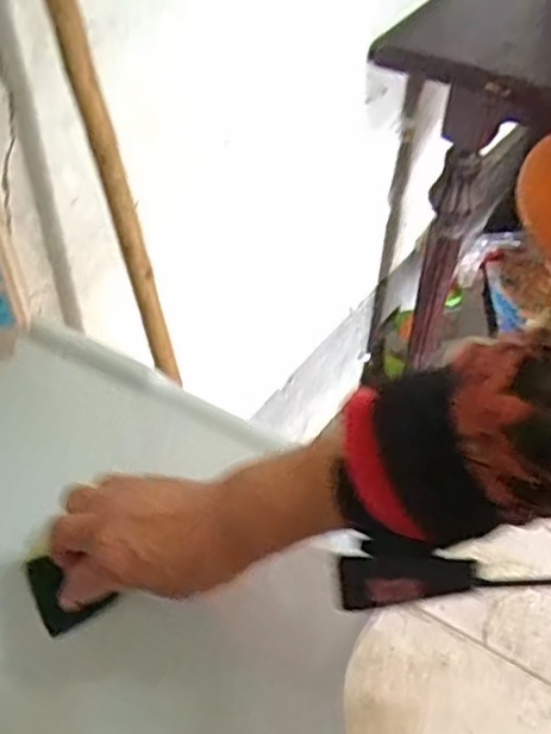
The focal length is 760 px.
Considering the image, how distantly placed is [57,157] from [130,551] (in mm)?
395

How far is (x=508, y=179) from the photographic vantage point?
1.95m

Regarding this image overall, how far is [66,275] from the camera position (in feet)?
2.42

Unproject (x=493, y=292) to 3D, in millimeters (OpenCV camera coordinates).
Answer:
(541, -179, 1970)

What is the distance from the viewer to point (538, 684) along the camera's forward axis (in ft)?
4.05

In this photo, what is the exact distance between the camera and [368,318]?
1539 millimetres

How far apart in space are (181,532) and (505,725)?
3.361 feet

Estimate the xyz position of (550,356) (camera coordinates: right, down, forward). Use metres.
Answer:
(0.106, -0.003, 0.302)

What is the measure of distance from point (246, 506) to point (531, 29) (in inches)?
35.87

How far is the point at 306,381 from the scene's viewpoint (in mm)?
1384

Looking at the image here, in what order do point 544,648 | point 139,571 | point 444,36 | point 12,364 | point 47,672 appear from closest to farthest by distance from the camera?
point 139,571 → point 47,672 → point 12,364 → point 444,36 → point 544,648

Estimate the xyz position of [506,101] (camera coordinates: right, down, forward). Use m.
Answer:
(0.290, -0.330, 1.034)

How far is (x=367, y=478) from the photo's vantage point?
13.62 inches

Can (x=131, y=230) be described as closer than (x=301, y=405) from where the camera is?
Yes

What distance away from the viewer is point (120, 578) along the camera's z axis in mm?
419

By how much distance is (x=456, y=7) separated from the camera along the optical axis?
109.0cm

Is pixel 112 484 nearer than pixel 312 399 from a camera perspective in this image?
Yes

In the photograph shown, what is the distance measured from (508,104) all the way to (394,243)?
44.2cm

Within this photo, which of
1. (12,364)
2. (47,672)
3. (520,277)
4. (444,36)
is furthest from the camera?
(520,277)

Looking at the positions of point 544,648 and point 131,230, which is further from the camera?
point 544,648

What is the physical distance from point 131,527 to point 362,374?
123.2cm

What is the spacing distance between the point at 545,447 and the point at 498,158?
171.6cm

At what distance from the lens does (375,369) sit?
1.65m
